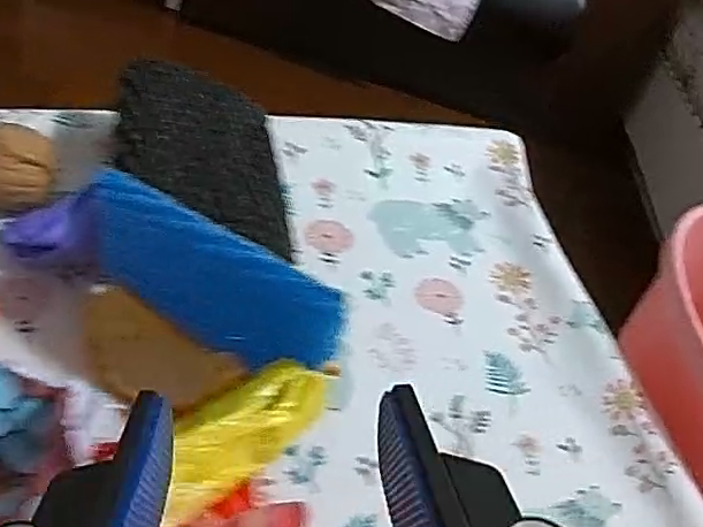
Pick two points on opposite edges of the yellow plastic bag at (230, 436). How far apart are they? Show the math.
Real span ≈ 2.6 cm
Opposite edges: (205, 400), (258, 476)
Span in pixels = √((258 - 205)² + (476 - 400)²) = 93 px
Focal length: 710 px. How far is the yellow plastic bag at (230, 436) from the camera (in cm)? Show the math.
Distance = focal length × real span / span in pixels = 710 × 2.6 / 93 = 19.8 cm
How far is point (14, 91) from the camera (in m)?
1.179
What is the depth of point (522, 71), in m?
1.294
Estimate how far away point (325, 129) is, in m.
0.369
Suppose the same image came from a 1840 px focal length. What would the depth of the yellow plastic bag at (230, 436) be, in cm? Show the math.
Distance = focal length × real span / span in pixels = 1840 × 2.6 / 93 = 51.4 cm
